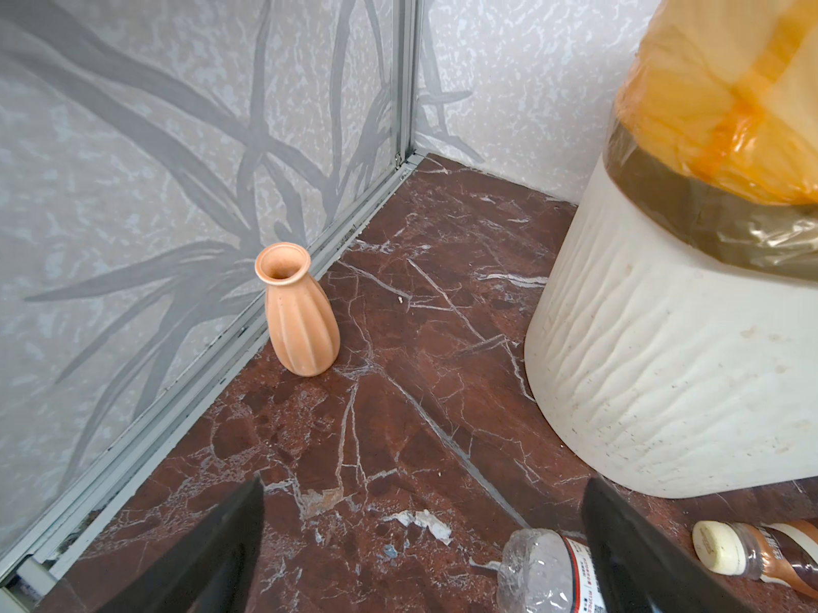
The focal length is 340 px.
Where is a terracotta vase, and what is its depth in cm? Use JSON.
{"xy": [299, 312], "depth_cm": 26.7}
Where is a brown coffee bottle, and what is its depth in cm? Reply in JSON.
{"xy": [810, 562], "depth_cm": 24.5}
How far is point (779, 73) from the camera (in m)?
0.110
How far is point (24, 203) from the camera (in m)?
0.220
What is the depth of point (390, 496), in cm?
28.4
